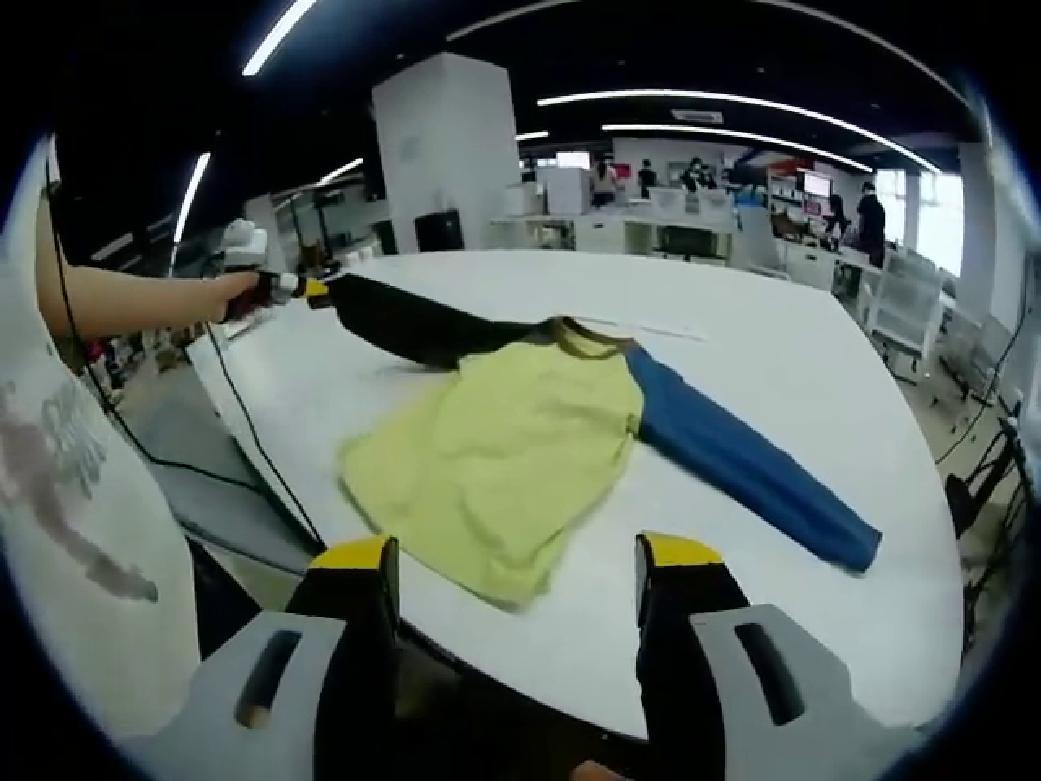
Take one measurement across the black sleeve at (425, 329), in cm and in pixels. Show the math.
Real size ≈ 10.0 cm
Endpoints: (416, 362), (433, 301)
Size in pixels = sqrt((433 - 416)^2 + (362 - 301)^2) = 63 px
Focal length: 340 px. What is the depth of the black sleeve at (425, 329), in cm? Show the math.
Distance from the camera = focal length * real size / size in pixels = 340 * 10.0 / 63 = 54.0 cm
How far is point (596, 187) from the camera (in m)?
4.097
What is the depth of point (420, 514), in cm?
29.7
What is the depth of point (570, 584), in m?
0.231
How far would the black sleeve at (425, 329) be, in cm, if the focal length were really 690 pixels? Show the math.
Distance from the camera = focal length * real size / size in pixels = 690 * 10.0 / 63 = 109.5 cm
